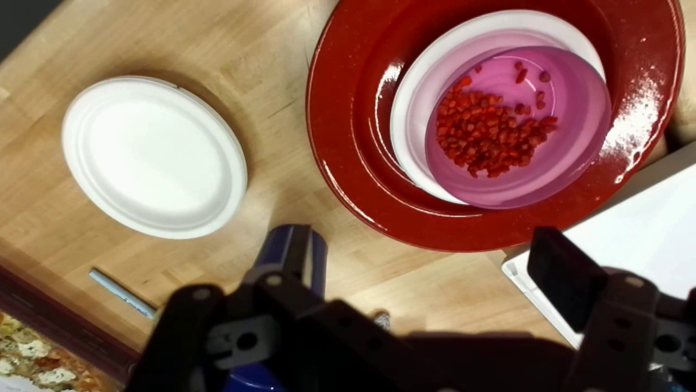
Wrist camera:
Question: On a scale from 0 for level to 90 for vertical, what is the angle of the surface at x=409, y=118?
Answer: 18°

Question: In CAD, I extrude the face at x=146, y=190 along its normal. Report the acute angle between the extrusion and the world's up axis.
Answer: 4°

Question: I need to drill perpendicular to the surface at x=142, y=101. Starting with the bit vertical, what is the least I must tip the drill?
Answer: 20°

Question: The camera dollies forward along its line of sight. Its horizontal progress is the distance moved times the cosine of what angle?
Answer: 56°

